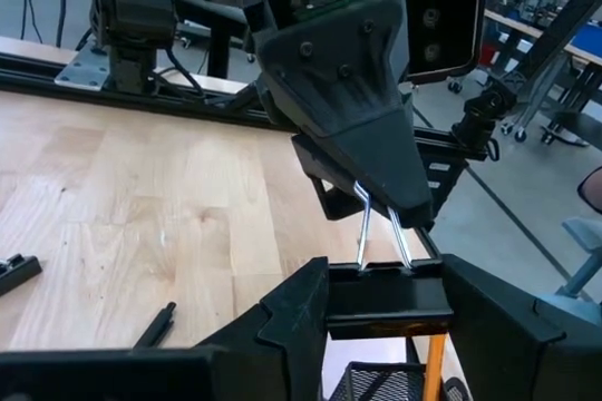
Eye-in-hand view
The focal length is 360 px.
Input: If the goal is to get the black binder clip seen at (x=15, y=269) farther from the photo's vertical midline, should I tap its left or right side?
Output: right
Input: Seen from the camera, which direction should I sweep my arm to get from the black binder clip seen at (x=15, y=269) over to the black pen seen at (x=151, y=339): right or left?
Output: right
